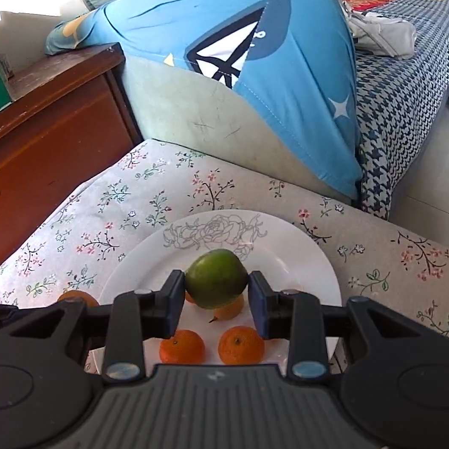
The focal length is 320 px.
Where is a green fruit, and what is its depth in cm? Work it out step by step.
Position in the image: (217, 278)
Opposite edges: (190, 295), (241, 263)
Span in pixels = √((241 − 190)² + (295 − 263)²) = 60 px
Real span ≈ 2.7 cm
Depth = focal length × real span / span in pixels = 320 × 2.7 / 60 = 14.4 cm
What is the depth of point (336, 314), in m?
0.086
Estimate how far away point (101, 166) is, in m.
0.448
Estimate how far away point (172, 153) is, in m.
0.415
